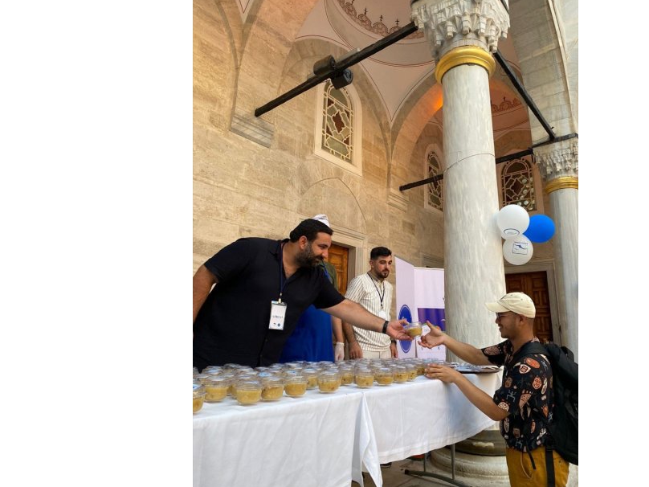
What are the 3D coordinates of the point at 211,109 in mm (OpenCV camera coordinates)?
(-1542, -1847, 6702)

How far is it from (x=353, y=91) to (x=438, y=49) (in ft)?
18.0

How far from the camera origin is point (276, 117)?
7.77 m

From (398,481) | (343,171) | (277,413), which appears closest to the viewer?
(277,413)

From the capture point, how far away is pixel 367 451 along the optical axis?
192cm

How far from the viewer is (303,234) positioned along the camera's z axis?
2.78 meters

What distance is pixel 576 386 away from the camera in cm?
216

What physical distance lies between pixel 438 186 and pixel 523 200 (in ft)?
8.14

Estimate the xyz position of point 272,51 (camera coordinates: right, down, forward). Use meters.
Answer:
(-0.81, -3.05, 7.56)

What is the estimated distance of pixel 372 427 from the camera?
198cm

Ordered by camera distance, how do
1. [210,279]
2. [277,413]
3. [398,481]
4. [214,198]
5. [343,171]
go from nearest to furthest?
[277,413] → [210,279] → [398,481] → [214,198] → [343,171]

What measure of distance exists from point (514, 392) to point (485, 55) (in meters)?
3.21

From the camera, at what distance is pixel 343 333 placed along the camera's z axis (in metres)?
4.85

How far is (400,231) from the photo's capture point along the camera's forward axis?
34.1 ft

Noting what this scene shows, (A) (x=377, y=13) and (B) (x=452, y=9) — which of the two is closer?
(B) (x=452, y=9)

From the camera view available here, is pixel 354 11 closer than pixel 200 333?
No

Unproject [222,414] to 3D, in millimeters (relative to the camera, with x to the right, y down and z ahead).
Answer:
(-308, 523, 1493)

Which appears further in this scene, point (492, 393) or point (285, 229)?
point (285, 229)

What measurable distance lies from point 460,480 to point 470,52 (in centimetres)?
360

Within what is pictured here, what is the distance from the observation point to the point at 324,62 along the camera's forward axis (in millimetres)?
5996

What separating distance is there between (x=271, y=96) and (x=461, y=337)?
5.36 m

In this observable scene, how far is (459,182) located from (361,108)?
21.3 ft

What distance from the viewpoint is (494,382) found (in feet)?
9.30
